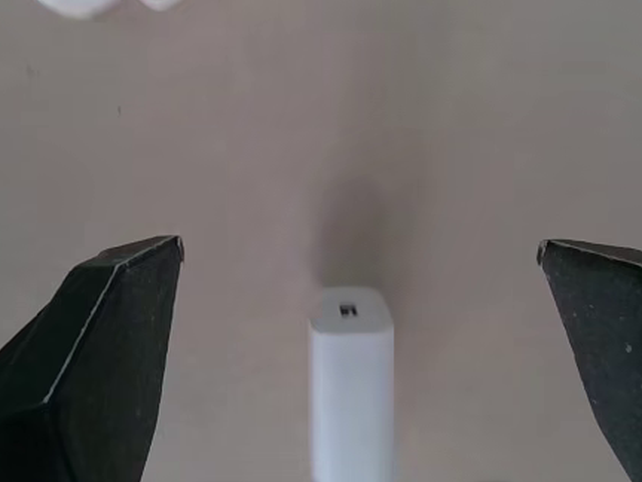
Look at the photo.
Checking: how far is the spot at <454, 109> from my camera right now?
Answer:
Approx. 6.7 in
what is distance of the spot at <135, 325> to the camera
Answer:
Approx. 3.2 in
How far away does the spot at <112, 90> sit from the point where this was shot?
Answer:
Approx. 6.3 in
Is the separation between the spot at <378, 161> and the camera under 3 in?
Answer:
No
